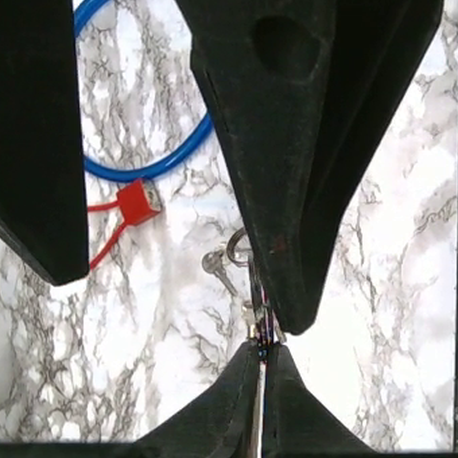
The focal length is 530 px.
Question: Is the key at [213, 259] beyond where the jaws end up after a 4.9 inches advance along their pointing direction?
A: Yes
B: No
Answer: A

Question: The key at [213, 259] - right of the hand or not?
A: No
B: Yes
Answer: A

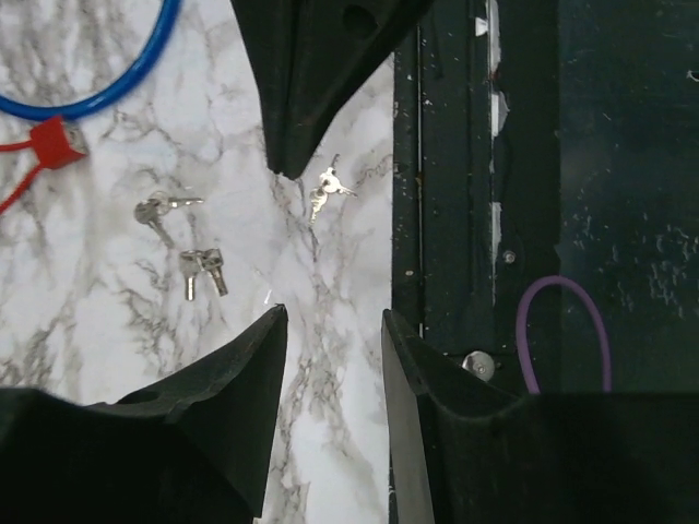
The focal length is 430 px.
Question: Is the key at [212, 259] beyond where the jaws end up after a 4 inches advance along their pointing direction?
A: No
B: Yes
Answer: B

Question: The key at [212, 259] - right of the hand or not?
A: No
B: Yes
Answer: A

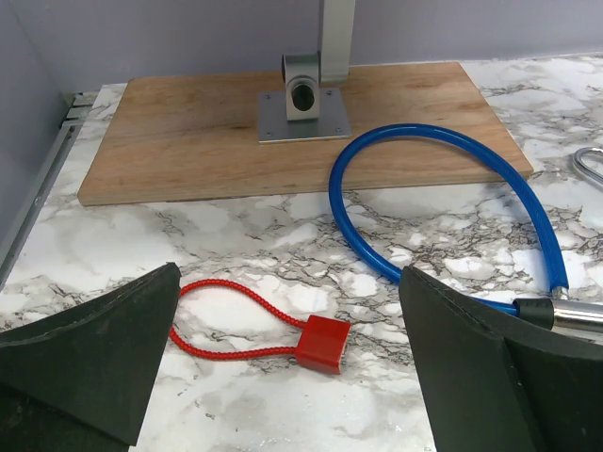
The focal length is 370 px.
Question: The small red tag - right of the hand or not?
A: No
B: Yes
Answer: B

